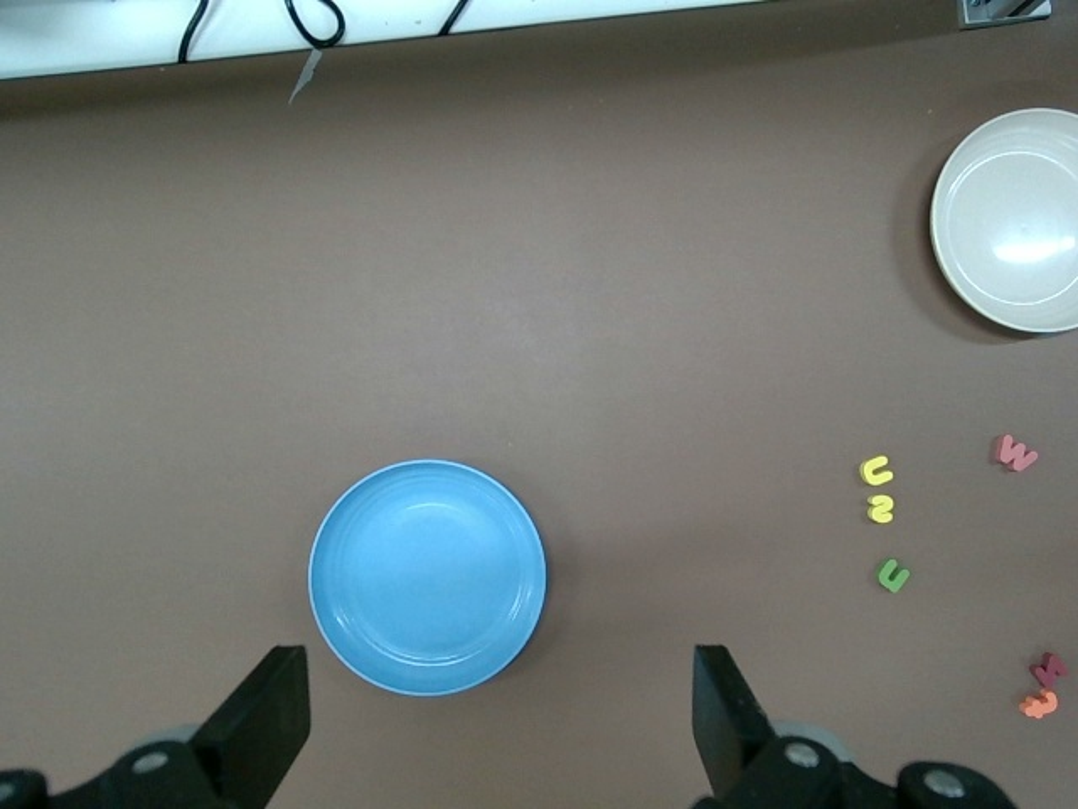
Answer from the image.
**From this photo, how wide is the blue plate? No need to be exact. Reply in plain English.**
roughly 20 cm

